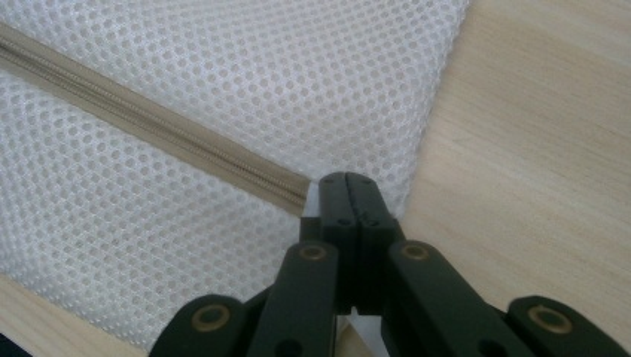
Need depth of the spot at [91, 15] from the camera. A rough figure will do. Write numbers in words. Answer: Thirteen centimetres
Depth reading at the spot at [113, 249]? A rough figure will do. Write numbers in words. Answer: Eleven centimetres
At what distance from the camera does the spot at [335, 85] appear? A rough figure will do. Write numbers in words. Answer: Ten centimetres
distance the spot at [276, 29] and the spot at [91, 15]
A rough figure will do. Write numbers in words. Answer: Seven centimetres
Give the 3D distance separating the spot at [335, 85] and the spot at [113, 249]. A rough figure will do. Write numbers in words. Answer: Ten centimetres
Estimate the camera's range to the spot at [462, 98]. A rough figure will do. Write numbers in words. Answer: Twelve centimetres
